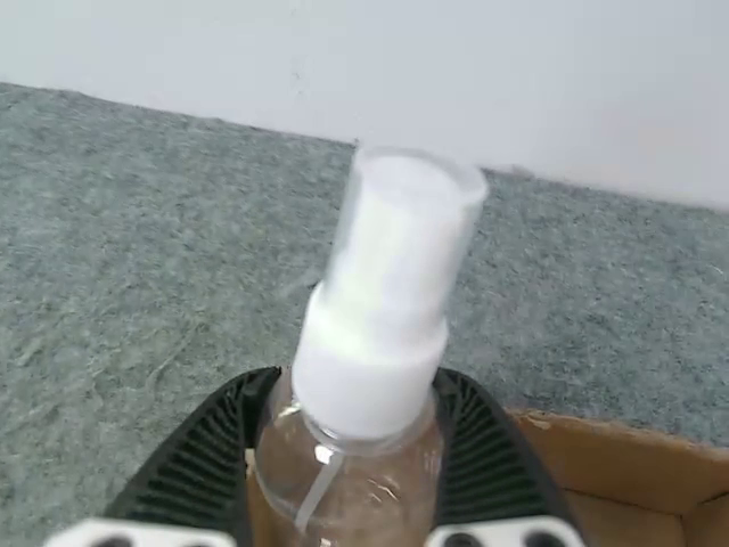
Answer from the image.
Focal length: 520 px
(1) Which lies at the greater depth: the spot at (271, 448) or the spot at (523, 46)?
Solution: spot at (523, 46)
(2) how far away is the spot at (48, 182) from the camera in this shot
Give it in meters. Just the number.
Solution: 0.421
(3) Of the spot at (598, 33) and the spot at (542, 164), which is a longer way from the camera?
Solution: spot at (542, 164)
(4) How far from the spot at (48, 182) is the spot at (542, 164) (meters)? Just the number.
Solution: 0.420
